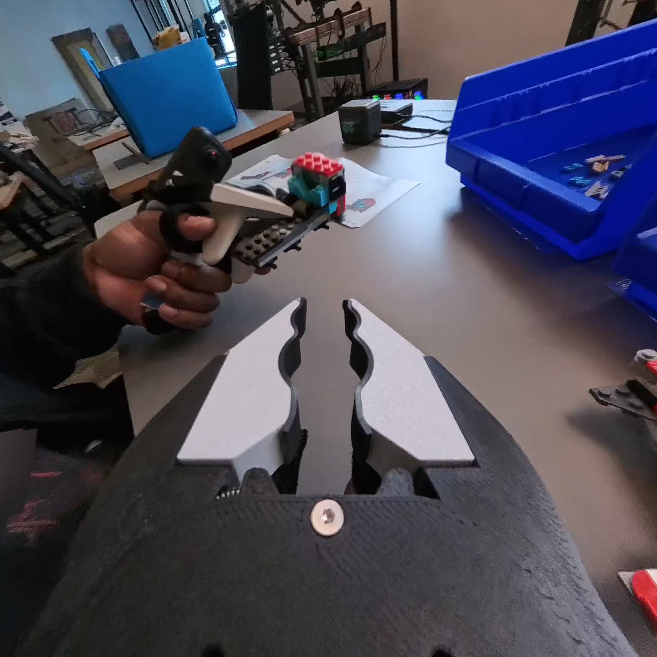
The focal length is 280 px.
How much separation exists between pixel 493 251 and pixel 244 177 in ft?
1.649

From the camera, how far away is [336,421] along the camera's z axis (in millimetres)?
187

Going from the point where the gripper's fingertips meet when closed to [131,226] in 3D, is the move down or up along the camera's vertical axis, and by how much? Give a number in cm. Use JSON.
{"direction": "up", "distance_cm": 6.8}

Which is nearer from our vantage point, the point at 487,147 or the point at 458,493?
the point at 458,493

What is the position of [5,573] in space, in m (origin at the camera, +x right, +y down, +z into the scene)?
(-0.187, 0.142, 0.159)

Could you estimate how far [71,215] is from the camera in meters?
3.633

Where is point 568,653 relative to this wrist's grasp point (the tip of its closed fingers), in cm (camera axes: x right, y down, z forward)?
(3.4, 5.9, -11.5)

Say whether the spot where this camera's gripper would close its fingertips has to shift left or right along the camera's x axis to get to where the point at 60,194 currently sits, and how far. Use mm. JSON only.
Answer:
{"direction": "left", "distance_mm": 1172}

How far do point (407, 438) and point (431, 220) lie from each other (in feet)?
1.021

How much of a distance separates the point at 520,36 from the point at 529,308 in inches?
115.65

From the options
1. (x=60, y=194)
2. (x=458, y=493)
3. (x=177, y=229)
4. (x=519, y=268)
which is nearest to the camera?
(x=458, y=493)

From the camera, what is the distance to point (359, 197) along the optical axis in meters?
0.394

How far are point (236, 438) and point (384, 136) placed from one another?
61.0 centimetres

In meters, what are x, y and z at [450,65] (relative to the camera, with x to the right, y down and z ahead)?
(1.051, -2.269, 2.375)

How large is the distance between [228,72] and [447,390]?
16.507 feet

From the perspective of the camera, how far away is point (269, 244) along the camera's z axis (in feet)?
0.613

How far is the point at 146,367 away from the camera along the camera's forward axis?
261 millimetres

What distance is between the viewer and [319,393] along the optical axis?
0.670 ft

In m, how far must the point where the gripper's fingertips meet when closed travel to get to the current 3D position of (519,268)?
0.195

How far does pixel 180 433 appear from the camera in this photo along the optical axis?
0.226 ft

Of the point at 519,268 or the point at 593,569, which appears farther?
the point at 519,268

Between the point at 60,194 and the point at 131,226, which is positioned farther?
the point at 60,194

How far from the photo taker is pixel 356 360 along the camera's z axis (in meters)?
0.108

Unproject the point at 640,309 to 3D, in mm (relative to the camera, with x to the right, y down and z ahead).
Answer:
(218, -13, 192)

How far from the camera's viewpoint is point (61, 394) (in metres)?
0.258

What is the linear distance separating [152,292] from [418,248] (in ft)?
0.837

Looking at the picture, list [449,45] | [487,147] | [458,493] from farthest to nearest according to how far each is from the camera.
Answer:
[449,45], [487,147], [458,493]
